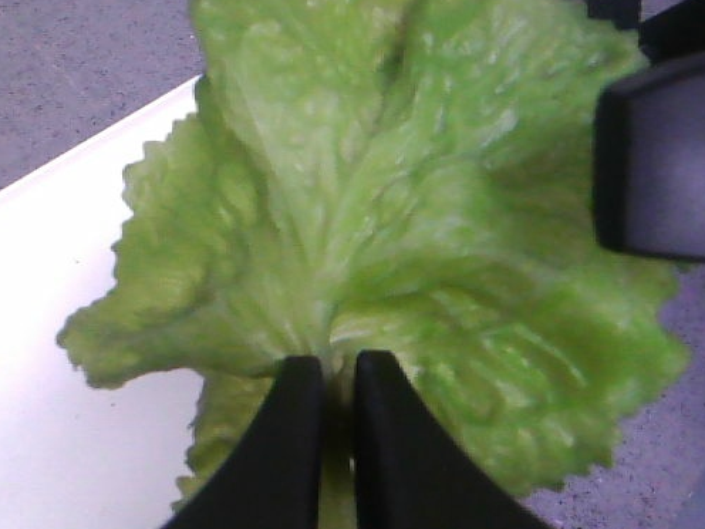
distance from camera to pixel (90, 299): 15.6 inches
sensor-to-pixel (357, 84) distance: 5.2 inches
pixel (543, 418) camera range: 4.7 inches
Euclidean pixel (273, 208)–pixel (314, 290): 0.7 inches
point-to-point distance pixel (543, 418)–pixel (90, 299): 13.0 inches
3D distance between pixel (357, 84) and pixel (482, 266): 1.6 inches
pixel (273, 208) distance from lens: 5.0 inches
